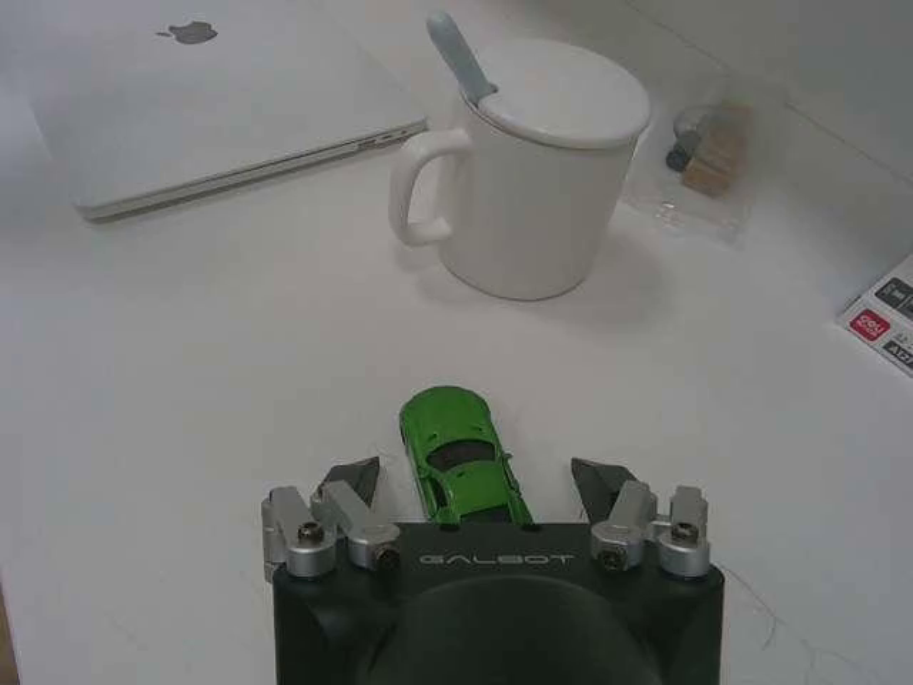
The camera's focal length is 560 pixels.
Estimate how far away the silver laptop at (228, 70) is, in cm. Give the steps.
Real size ≈ 21.1 cm
Opposite edges: (38, 121), (350, 39)
Size in the image = √((350 − 38)² + (121 − 39)²) = 323 px
Depth = focal length × real size ÷ size in the image = 560 × 21.1 ÷ 323 = 36.6 cm
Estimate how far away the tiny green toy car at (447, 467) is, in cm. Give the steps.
Real size ≈ 3.4 cm
Opposite edges: (418, 479), (500, 447)
Size in the image = √((500 − 418)² + (479 − 447)²) = 88 px
Depth = focal length × real size ÷ size in the image = 560 × 3.4 ÷ 88 = 21.6 cm
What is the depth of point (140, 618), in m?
0.186
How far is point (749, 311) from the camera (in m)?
0.309
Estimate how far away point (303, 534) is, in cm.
12.2
